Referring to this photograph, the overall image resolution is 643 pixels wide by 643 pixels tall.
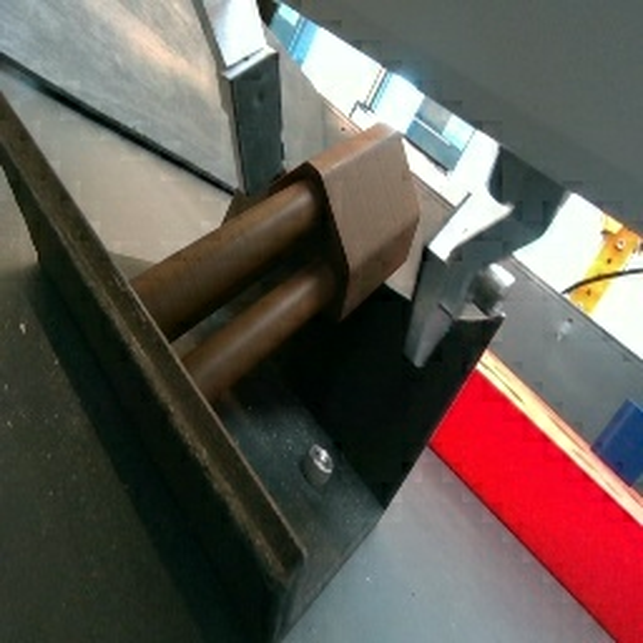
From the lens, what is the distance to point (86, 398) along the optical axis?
0.332 feet

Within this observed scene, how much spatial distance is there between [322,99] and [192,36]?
1.057 feet

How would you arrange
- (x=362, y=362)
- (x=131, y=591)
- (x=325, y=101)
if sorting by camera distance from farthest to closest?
1. (x=325, y=101)
2. (x=362, y=362)
3. (x=131, y=591)

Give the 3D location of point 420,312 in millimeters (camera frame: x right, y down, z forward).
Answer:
(36, -2, 134)

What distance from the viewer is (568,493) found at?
9.09 inches

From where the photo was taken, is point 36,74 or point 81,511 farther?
point 36,74

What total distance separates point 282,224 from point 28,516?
0.270 ft

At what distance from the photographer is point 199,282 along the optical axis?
0.108 metres

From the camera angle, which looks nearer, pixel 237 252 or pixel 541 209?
pixel 541 209

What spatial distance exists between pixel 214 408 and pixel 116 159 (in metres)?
0.195

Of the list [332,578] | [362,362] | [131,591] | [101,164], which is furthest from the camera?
[101,164]

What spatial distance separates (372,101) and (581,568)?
275.8cm

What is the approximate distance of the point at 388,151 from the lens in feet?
0.469

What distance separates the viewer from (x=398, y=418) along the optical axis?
147 mm

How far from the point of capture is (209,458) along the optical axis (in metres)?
0.071

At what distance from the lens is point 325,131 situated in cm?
65.8

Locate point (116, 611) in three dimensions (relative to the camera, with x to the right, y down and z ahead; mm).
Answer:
(-37, 41, 73)

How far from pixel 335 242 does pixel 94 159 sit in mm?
177

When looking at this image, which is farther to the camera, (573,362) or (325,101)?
(325,101)

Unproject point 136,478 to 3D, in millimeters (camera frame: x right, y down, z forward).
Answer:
(-43, 28, 94)

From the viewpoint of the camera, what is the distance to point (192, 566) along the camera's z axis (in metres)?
0.087

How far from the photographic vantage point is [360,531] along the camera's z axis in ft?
0.422

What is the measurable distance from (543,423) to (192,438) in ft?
0.867
